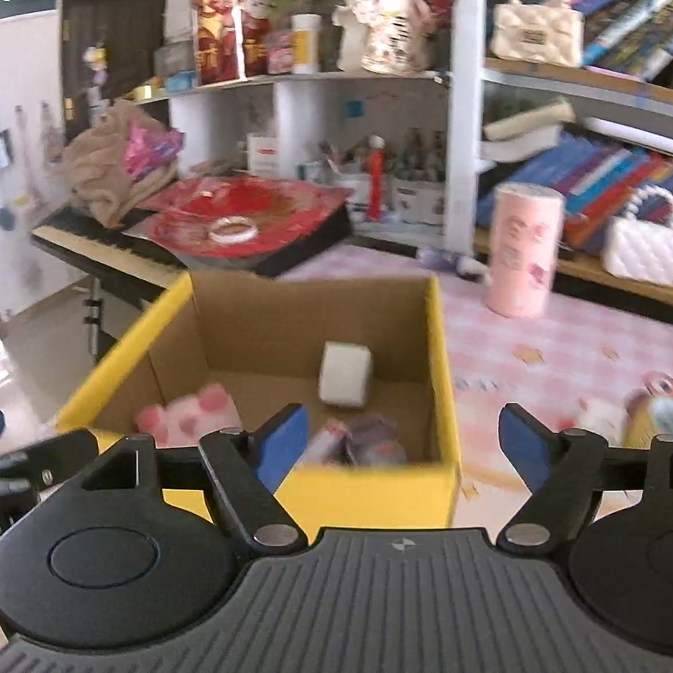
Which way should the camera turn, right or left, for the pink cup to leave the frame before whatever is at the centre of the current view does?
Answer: left
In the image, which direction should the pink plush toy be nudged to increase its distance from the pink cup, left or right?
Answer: left
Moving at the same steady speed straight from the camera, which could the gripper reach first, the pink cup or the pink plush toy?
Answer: the pink plush toy
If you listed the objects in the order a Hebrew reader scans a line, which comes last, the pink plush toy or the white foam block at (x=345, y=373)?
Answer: the pink plush toy
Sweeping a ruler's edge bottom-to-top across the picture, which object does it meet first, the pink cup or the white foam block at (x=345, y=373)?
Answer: the white foam block
